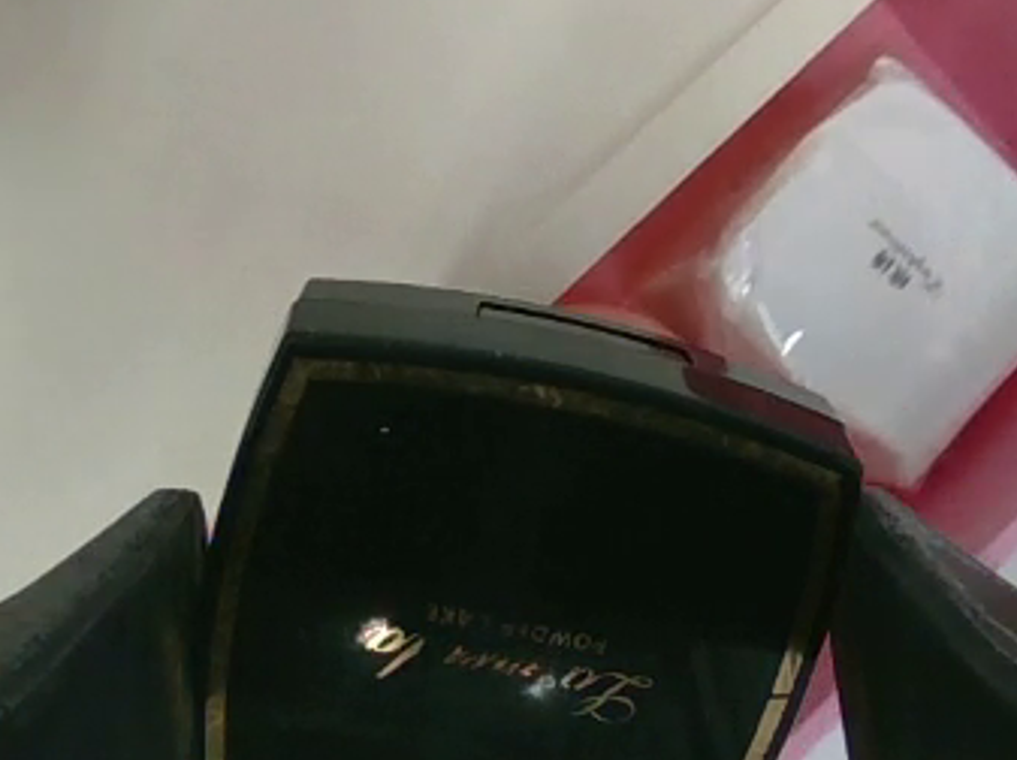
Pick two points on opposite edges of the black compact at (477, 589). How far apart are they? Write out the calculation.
True span ≈ 6.2 cm
Edge pixels: (218, 527), (810, 670)
Apparent span = √((810 − 218)² + (670 − 527)²) = 609 px
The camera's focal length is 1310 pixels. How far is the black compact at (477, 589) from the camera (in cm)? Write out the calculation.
Distance from the camera = focal length × true span ÷ apparent span = 1310 × 6.2 ÷ 609 = 13.3 cm
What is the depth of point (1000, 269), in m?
0.228
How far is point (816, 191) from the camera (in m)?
0.223
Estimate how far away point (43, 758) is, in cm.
8.9
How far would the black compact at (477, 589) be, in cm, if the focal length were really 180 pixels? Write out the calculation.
Distance from the camera = focal length × true span ÷ apparent span = 180 × 6.2 ÷ 609 = 1.8 cm
